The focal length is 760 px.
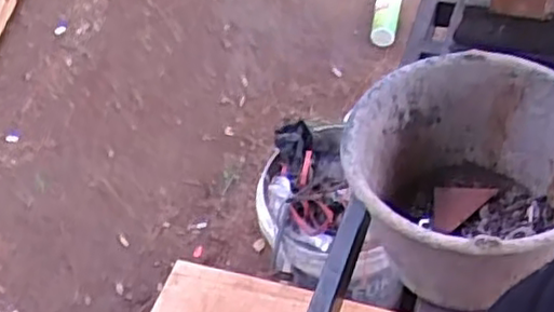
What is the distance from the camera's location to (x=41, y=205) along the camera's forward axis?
1.78 m

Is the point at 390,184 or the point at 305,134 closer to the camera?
the point at 390,184

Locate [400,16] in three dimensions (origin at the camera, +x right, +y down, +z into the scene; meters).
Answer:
(0.338, -0.382, 2.086)

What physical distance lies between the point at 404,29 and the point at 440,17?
0.84 m

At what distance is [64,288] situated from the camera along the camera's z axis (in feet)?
5.59

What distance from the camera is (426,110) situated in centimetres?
89.8

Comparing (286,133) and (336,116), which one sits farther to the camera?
(336,116)

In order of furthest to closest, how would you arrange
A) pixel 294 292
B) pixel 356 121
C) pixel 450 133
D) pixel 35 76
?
pixel 35 76 > pixel 294 292 > pixel 450 133 > pixel 356 121

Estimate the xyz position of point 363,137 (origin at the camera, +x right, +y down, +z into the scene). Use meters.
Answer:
(0.099, -0.021, 0.864)

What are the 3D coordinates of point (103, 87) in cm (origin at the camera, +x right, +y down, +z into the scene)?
(-43.5, -17.0, 193.2)

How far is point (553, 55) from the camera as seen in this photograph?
1.02 metres

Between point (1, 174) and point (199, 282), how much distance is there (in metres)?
0.73

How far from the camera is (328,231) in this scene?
1.32 metres

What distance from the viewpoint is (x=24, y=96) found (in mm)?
1931

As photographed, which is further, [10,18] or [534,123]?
[10,18]

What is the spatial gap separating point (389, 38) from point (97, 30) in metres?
0.78

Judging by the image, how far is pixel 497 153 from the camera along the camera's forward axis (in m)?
0.94

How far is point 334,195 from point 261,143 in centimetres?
55.6

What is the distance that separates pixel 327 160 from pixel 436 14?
333 millimetres

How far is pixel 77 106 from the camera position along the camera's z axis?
1.92 m

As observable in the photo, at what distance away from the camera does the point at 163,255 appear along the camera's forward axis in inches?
69.18

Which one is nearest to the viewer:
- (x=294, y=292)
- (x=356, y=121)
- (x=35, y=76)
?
(x=356, y=121)

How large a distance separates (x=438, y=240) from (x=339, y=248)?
11.74 inches
